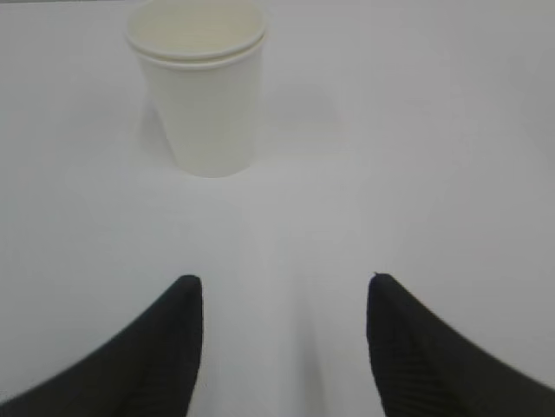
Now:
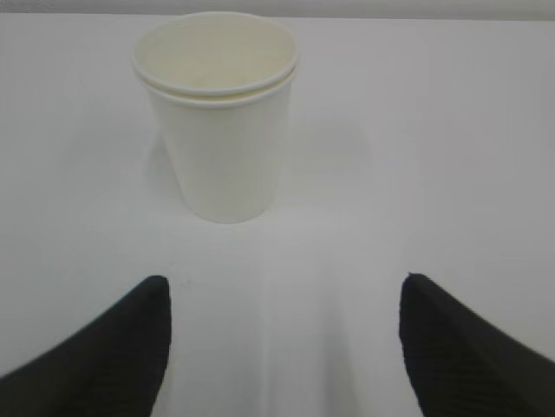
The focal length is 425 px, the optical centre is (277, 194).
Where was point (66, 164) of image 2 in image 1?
[62, 136]
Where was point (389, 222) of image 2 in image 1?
[354, 170]
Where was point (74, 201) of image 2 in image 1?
[74, 166]
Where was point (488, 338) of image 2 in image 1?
on the gripper
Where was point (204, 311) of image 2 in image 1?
[199, 247]
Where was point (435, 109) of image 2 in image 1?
[393, 73]
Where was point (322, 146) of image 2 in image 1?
[293, 110]
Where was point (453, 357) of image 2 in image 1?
on the gripper
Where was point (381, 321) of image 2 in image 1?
[349, 245]
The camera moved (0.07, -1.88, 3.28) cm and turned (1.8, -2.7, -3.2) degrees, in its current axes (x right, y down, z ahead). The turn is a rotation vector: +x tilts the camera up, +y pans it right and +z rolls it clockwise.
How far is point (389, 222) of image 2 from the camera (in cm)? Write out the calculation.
In image 1: (354, 170)
Lens distortion: small
With the camera's turn undone = (354, 170) rotated by (-1.8, 2.7, 3.2) degrees = (376, 188)
Shift in y = 188 - 222 = -34 px
Pixels from centre = 188 - 194 = -6 px
Depth = (focal length * move down - pixels from centre * move ahead) / shift = (425 * (-1.88) - (-6) * 3.28) / (-34) = (-799 - (-19.68)) / (-34) = -779.32 / (-34) = 22.9 cm
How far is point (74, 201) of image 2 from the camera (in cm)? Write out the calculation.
In image 1: (74, 166)
Lens distortion: small
With the camera's turn undone = (74, 166) rotated by (-1.8, 2.7, 3.2) degrees = (100, 169)
Shift in y = 169 - 201 = -32 px
Pixels from centre = 169 - 194 = -25 px
Depth = (focal length * move down - pixels from centre * move ahead) / shift = (425 * (-1.88) - (-25) * 3.28) / (-32) = (-799 - (-82)) / (-32) = -717 / (-32) = 22.4 cm
